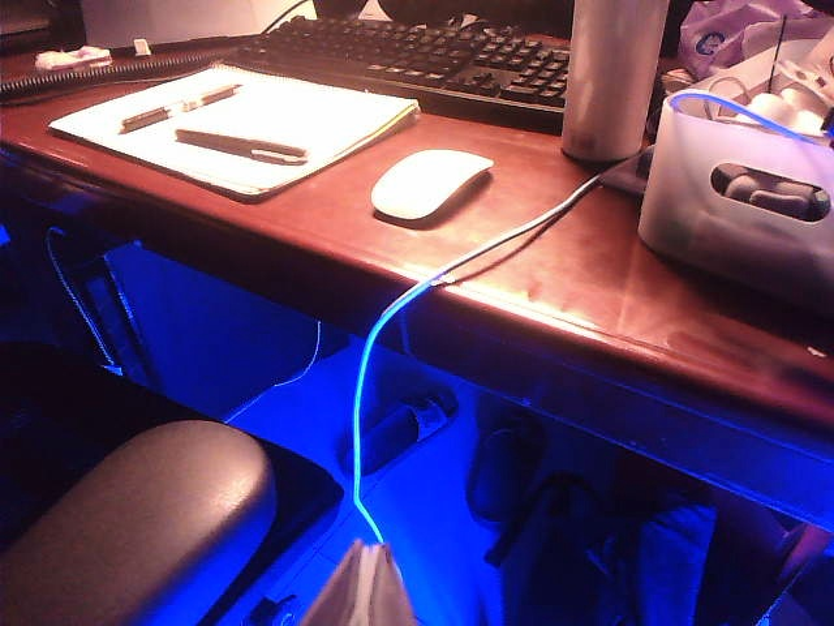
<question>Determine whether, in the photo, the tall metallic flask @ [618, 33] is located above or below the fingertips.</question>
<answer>above</answer>
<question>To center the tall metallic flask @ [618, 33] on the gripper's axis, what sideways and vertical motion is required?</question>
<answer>14.1 cm to the right, 4.9 cm up</answer>
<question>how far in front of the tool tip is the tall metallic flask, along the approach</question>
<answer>40.6 cm</answer>
